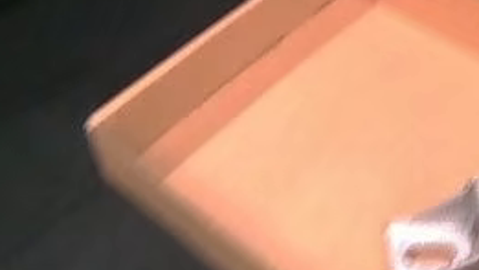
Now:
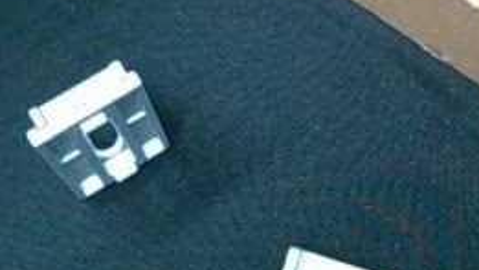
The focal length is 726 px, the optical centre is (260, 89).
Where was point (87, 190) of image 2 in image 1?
out of view
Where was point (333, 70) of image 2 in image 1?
out of view
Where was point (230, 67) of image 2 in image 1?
out of view
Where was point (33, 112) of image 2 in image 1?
out of view
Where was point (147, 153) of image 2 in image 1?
out of view
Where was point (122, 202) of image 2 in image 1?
out of view
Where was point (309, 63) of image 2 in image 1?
out of view
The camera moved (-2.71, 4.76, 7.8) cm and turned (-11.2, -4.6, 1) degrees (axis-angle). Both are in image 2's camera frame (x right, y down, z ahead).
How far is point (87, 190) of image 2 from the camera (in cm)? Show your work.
Same point in image 1: out of view, so can't triangulate
Depth ≈ 23.1 cm
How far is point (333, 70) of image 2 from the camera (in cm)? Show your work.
Same point in image 1: out of view, so can't triangulate
Depth ≈ 25.0 cm
